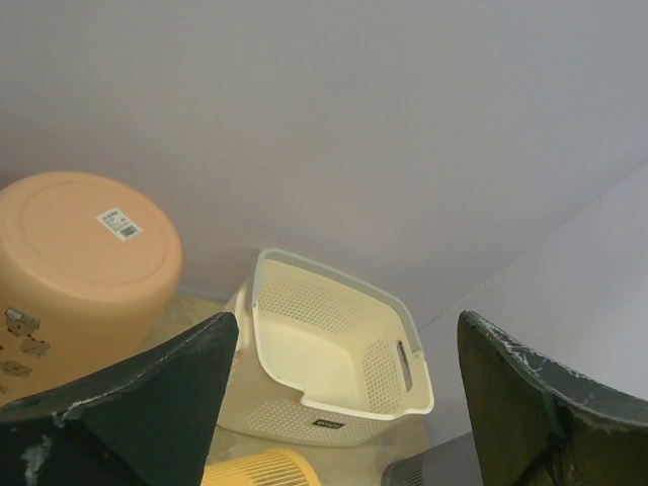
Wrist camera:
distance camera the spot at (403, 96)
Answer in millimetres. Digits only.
646
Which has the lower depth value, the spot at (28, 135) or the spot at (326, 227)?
spot at (28, 135)
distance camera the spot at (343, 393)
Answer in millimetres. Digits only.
923
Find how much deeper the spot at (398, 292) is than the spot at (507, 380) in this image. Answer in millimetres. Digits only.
932
